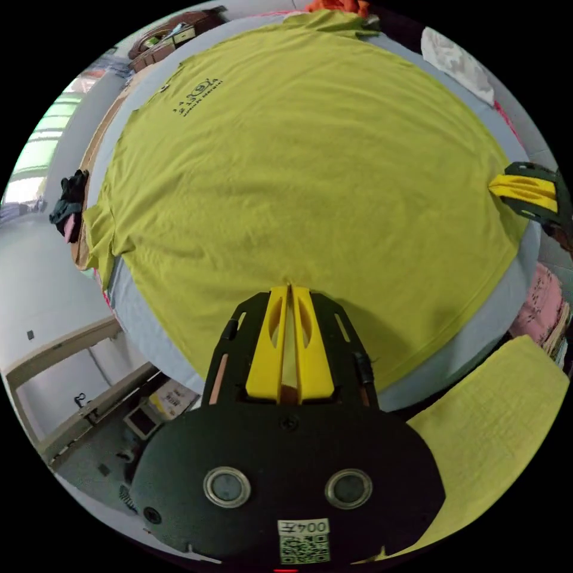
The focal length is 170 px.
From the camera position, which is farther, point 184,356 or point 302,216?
point 184,356

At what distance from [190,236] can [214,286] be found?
0.203ft

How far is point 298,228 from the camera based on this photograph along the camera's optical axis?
0.134 meters

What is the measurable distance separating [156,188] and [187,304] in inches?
6.30

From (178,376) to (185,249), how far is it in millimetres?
207

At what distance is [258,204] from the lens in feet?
0.446

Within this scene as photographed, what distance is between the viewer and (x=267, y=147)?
121 millimetres

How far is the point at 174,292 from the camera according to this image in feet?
0.580

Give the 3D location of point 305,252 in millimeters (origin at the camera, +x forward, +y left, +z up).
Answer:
(137, -14, 34)

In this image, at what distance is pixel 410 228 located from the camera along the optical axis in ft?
0.371

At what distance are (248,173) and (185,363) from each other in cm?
24.9

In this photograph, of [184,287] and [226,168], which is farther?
[184,287]

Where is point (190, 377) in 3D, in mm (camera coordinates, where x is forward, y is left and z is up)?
(209, 147, -127)

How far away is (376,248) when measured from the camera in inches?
4.87

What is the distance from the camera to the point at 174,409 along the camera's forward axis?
883 millimetres

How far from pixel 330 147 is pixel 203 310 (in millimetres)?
205

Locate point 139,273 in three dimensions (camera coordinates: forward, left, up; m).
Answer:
(0.188, 0.218, 0.028)

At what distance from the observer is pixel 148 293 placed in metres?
0.191

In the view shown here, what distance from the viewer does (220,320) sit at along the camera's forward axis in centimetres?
16.9

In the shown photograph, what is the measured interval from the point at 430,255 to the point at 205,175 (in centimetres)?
22.9

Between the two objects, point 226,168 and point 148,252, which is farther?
point 148,252
